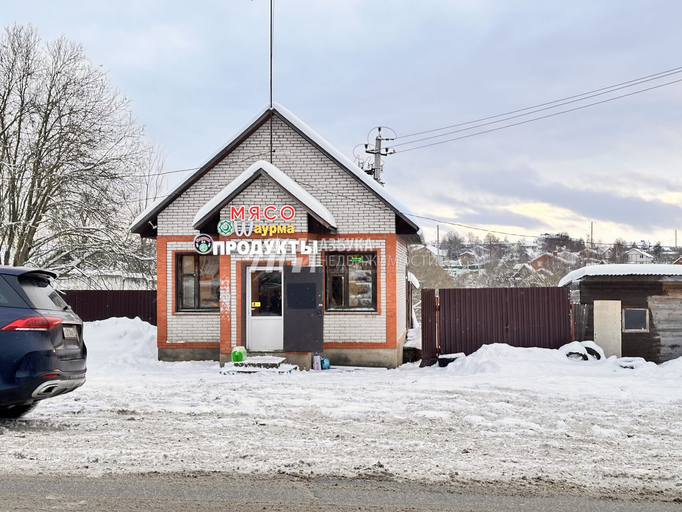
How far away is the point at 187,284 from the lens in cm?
1462

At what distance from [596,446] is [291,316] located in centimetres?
776

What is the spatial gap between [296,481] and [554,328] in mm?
10830

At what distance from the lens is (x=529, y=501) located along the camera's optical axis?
4598mm

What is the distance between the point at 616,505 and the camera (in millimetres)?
4555

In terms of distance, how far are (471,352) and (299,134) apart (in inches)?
262

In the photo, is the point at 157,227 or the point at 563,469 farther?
the point at 157,227

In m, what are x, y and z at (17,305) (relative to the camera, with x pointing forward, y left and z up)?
(6.45, 3.44, -0.52)

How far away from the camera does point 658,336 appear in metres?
14.2

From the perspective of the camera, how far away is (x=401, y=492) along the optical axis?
4750mm

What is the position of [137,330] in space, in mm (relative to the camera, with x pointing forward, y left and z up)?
(16719, 5602, -2050)

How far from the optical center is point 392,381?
1141cm

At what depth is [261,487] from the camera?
4828 mm

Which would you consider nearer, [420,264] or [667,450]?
[667,450]

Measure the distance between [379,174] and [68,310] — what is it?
74.6ft

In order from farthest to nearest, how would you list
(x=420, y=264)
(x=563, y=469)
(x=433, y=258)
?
(x=420, y=264), (x=433, y=258), (x=563, y=469)

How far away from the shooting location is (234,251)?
13.4m

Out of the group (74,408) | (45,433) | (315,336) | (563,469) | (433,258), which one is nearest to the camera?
(563,469)

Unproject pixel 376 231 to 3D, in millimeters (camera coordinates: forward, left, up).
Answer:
(14055, -827, 572)

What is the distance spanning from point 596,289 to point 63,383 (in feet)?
39.0

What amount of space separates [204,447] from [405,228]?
29.6 ft

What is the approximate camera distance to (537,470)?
5.41 m

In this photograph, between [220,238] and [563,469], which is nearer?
[563,469]
